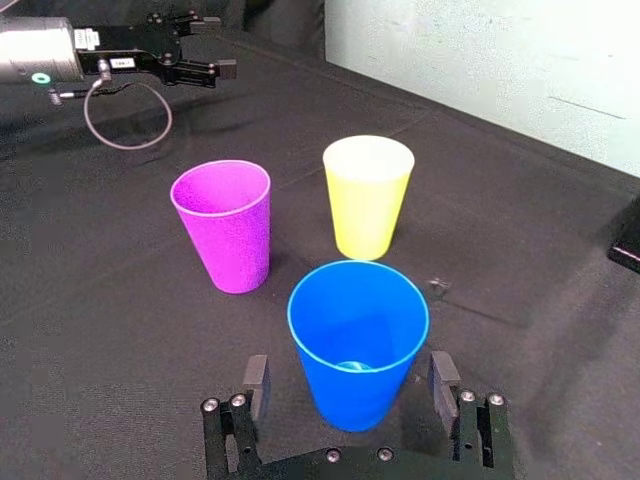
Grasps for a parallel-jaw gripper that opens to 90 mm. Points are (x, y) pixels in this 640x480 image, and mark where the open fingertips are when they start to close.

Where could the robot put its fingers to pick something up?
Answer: [[164, 234], [288, 209]]

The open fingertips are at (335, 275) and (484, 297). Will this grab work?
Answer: No

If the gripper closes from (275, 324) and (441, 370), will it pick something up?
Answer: Yes

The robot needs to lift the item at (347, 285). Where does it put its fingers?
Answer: [[271, 336], [442, 354]]

